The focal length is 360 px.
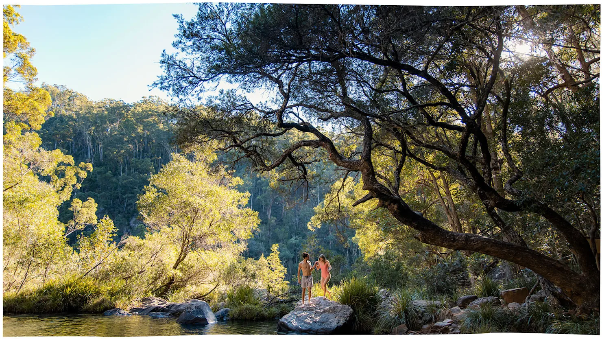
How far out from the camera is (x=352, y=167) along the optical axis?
544 centimetres

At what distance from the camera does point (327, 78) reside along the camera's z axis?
20.3 ft

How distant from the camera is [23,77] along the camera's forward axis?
893cm

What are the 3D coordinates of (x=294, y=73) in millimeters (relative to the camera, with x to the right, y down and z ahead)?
(-103, -1580, 5855)

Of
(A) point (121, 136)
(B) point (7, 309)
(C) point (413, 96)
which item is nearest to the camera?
(C) point (413, 96)

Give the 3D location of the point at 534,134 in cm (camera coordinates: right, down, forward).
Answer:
(329, -49, 503)

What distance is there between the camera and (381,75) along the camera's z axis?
6.37 meters

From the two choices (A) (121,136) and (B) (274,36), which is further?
(A) (121,136)

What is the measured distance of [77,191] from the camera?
3228 cm

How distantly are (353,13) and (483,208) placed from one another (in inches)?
215

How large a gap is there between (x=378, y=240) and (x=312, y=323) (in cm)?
731

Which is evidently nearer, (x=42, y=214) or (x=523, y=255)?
(x=523, y=255)

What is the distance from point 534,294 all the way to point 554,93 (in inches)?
150

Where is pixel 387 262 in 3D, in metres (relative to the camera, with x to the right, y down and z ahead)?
(2.84, 3.03, 11.67)

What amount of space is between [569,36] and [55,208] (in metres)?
14.3

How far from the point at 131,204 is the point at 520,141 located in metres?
34.3

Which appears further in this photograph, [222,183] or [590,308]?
[222,183]

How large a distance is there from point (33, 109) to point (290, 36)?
25.9ft

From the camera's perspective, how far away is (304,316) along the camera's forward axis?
21.1ft

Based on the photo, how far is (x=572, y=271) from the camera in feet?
14.7

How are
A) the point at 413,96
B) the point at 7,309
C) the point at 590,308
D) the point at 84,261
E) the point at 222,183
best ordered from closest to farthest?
1. the point at 590,308
2. the point at 413,96
3. the point at 7,309
4. the point at 84,261
5. the point at 222,183

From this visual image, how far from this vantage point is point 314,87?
247 inches

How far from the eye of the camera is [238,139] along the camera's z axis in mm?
6891
